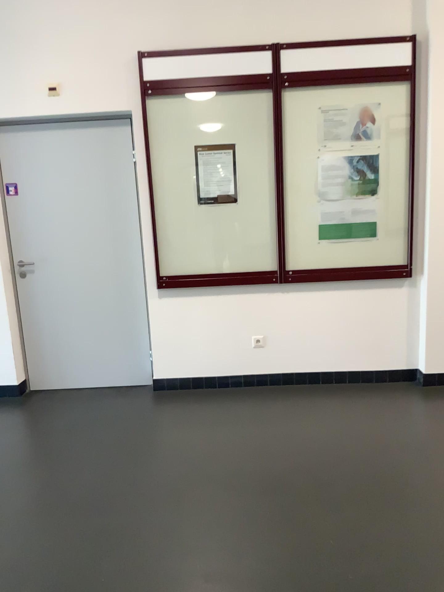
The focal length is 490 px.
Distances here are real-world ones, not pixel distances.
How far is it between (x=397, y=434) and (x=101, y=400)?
6.76 ft

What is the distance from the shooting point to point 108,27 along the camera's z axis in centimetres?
331

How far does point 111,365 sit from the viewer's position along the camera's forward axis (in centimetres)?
387

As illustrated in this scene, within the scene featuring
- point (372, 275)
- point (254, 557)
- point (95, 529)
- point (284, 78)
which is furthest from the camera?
point (372, 275)

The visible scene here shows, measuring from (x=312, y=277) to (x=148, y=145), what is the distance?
148 centimetres

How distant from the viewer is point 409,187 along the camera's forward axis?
343 centimetres

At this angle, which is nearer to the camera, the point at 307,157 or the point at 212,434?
the point at 212,434

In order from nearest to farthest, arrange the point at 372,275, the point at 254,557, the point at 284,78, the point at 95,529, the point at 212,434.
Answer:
the point at 254,557
the point at 95,529
the point at 212,434
the point at 284,78
the point at 372,275

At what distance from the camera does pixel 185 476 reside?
2562 mm

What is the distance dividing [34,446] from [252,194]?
2163mm

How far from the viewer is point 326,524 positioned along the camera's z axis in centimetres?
213

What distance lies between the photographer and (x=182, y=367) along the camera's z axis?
376cm

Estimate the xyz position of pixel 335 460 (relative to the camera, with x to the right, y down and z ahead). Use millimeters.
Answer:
(603, 890, 2650)

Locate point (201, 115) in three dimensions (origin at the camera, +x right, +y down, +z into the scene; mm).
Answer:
(-149, -1222, 3381)

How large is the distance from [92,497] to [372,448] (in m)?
1.51

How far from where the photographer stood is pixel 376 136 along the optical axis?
3.37 meters

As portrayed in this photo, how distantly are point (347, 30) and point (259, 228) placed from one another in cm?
142

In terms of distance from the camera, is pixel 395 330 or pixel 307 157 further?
pixel 395 330

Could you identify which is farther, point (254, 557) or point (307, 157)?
point (307, 157)

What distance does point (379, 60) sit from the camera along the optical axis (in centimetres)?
326

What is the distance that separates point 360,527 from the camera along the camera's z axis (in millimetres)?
2113

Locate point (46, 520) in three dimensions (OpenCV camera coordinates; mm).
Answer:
(-810, 1037, 2266)

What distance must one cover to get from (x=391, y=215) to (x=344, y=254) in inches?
16.3
